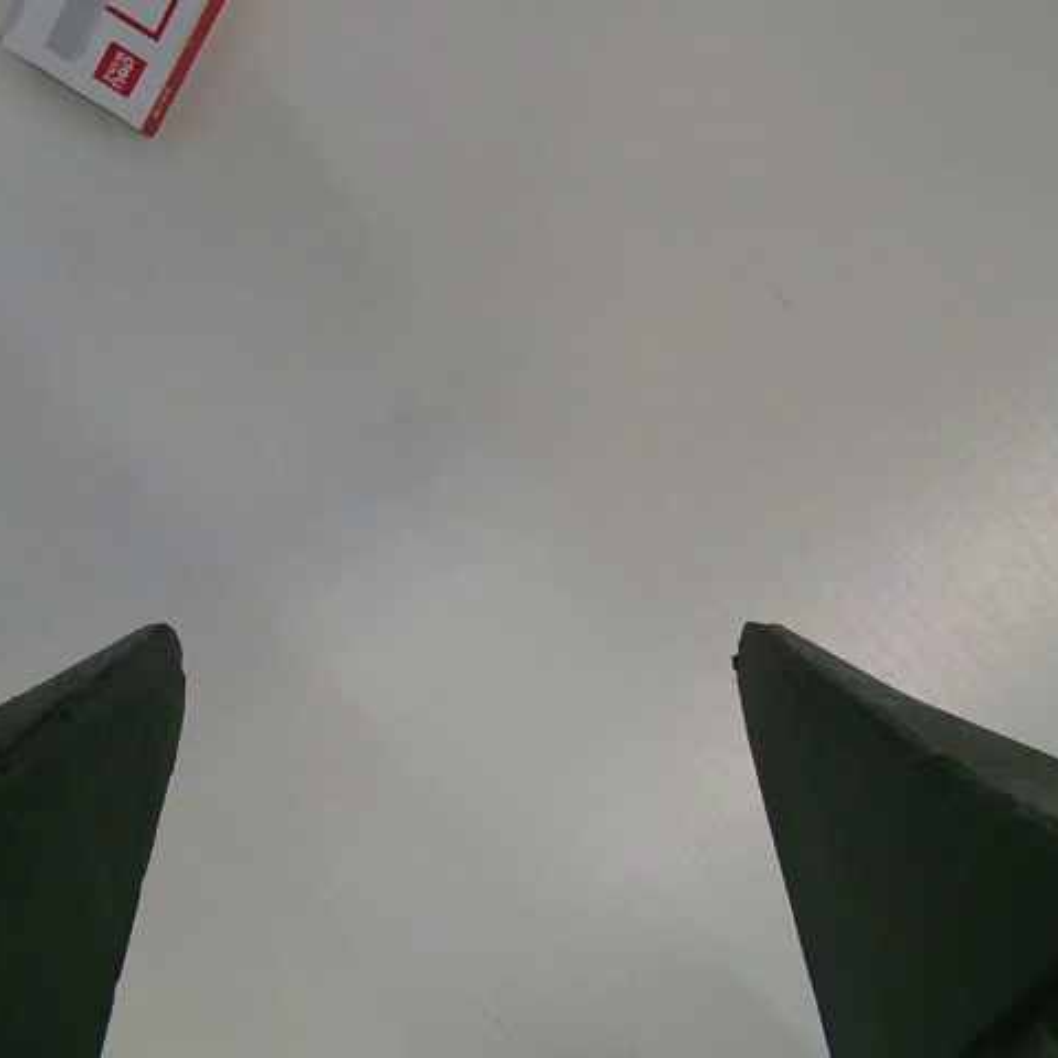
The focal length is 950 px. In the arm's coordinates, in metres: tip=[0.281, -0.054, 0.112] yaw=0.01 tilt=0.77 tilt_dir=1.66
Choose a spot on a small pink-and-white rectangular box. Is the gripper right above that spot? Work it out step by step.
Small pink-and-white rectangular box: pixel (115, 49)
Going straight down, the gripper lands at: (491, 557)
Offset right in the picture: about -0.091 m
Offset up in the picture: about 0.126 m
Picture right, in the arm's axes = (cos(yaw), sin(yaw)) = (cos(0.01), sin(0.01)) = (1.000, 0.010)
Picture up, in the arm's axes = (-sin(yaw), cos(yaw)) = (-0.010, 1.000)
Move = offset right * picture right + offset up * picture up = -0.091 * (1.000, 0.010) + 0.126 * (-0.010, 1.000) = (-0.092, 0.125) m
Target = tip + move = (0.281, -0.054) + (-0.092, 0.125) = (0.189, 0.071) m
Distance to move = sqrt((-0.092)^2 + 0.125^2) = 0.155 m
Lined up (within 0.02 m)? 0.155 >= 0.02, so no
